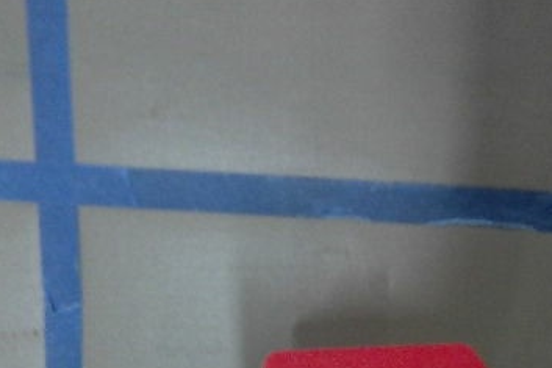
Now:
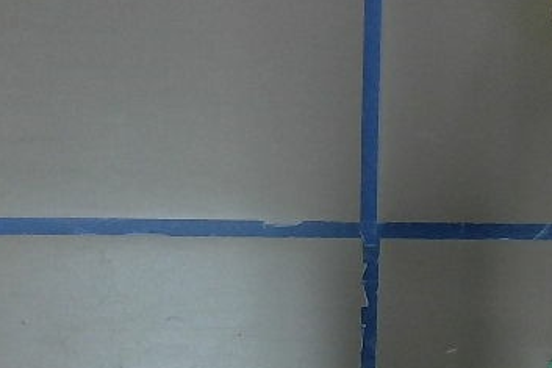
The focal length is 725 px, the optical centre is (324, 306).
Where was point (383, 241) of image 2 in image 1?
out of view
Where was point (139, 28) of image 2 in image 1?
out of view
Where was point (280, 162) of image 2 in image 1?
out of view
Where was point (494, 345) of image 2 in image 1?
out of view
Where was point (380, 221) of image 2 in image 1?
out of view
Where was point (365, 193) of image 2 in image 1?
out of view
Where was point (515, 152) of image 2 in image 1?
out of view
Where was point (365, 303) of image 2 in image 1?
out of view
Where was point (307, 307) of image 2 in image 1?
out of view
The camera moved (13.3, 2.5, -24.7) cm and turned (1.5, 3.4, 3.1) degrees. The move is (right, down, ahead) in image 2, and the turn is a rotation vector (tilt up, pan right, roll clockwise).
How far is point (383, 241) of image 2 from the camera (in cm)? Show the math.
Match in image 1: out of view, so can't triangulate
Depth by eye ≈ 43.5 cm
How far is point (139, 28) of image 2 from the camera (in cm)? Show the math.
Match in image 1: out of view, so can't triangulate
Depth by eye ≈ 41.0 cm
